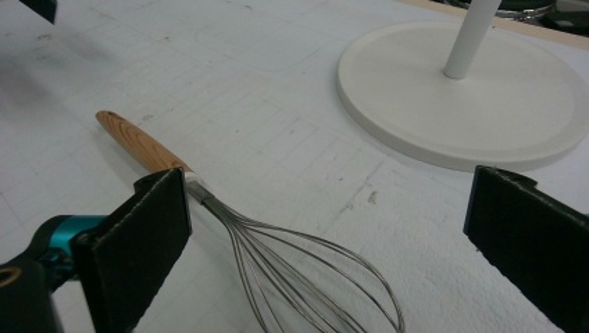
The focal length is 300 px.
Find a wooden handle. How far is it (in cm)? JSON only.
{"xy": [146, 149], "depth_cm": 20.6}
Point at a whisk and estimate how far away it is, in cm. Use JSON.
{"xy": [277, 283], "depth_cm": 16.2}
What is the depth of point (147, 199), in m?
0.070
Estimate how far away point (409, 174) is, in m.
0.208
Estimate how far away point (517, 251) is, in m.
0.074
